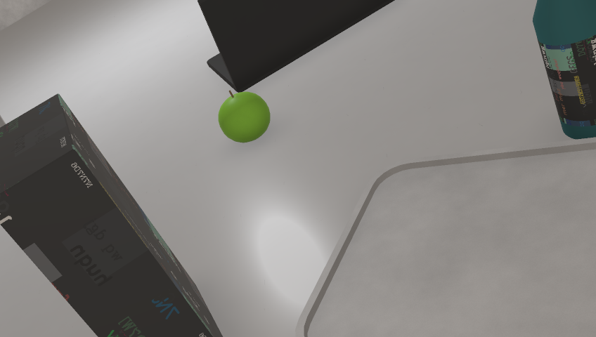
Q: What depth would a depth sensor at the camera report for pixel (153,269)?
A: 0.424 metres, roughly.
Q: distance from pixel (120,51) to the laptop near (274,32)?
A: Roughly 0.826 metres.
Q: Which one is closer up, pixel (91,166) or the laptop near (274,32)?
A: Closer: pixel (91,166)
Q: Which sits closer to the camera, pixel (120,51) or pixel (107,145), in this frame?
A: That's pixel (107,145).
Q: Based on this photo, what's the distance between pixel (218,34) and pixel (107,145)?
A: It's about 0.328 metres.
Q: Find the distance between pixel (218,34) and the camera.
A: Approximately 0.888 metres.
